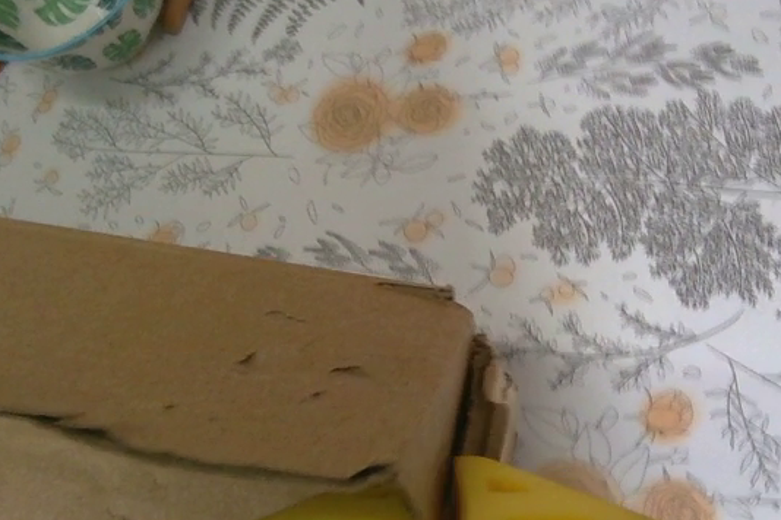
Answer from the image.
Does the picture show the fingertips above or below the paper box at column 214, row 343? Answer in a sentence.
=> In the picture, the fingertips are below the paper box at column 214, row 343.
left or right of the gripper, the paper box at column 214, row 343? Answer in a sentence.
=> Relative to the gripper, the paper box at column 214, row 343 is on the left.
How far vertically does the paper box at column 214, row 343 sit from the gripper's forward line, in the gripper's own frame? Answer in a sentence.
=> Relative to where the jaws point in the wrist view, the paper box at column 214, row 343 is 0.020 metres up.
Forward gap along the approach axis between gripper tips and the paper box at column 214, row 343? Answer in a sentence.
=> The fingertips would draw level with the paper box at column 214, row 343 after a forward move of 0.012 metres.
